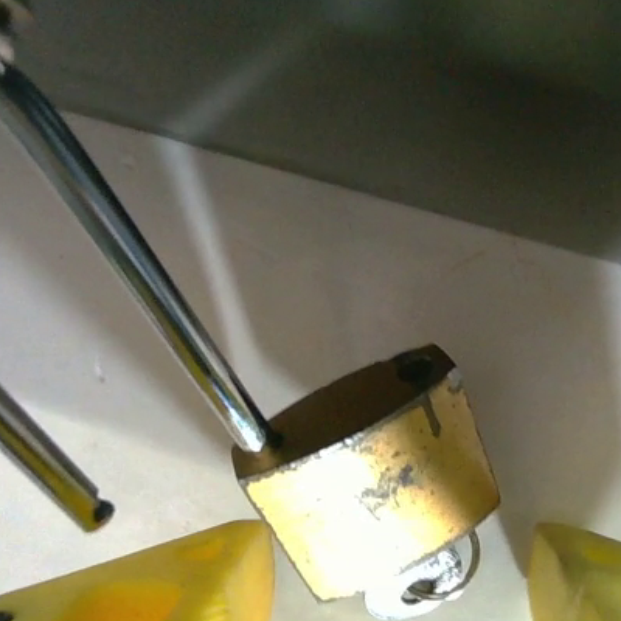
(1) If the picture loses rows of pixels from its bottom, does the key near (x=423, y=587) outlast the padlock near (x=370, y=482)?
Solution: No
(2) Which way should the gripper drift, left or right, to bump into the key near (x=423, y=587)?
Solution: Right
